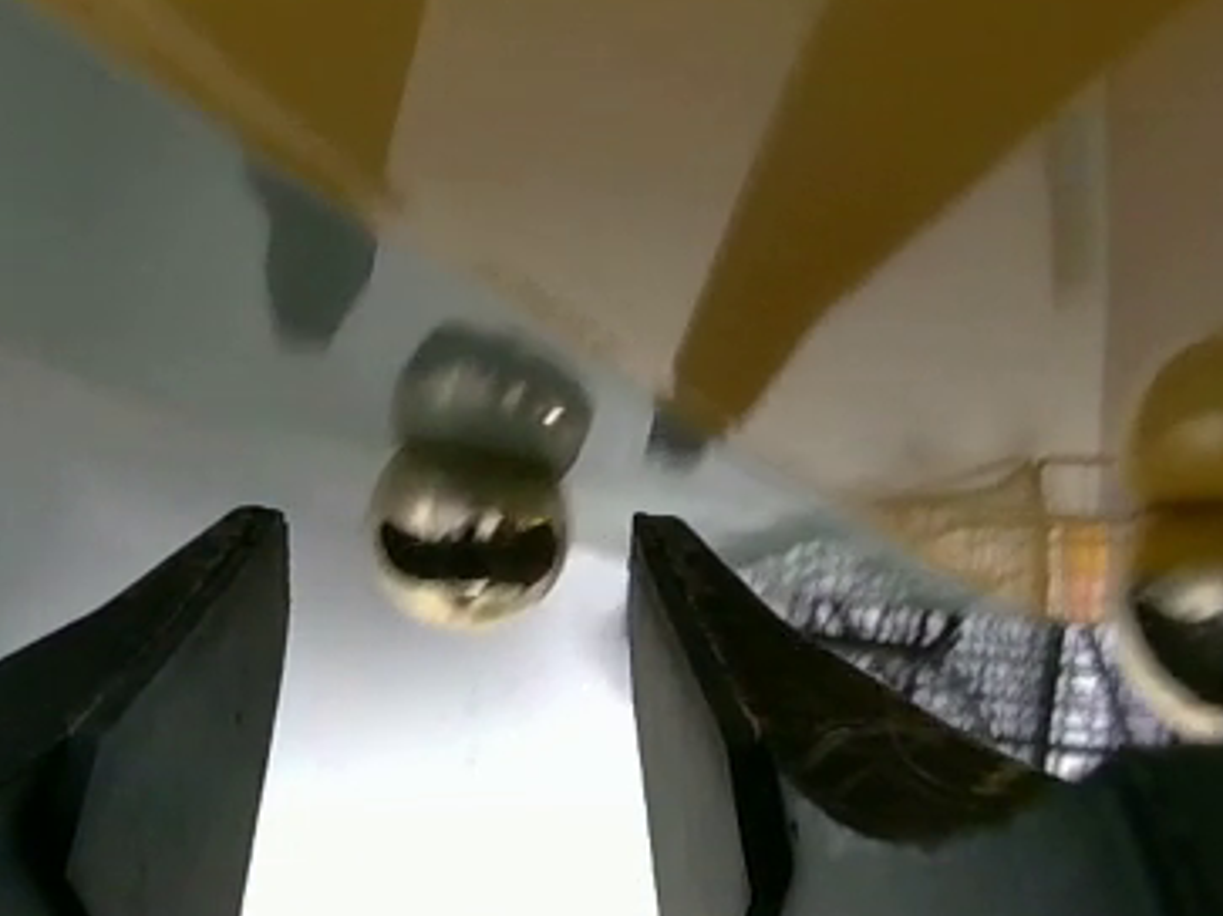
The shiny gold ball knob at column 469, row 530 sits 14.8 cm from the camera.
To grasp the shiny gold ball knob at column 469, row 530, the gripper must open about 2.3 cm.
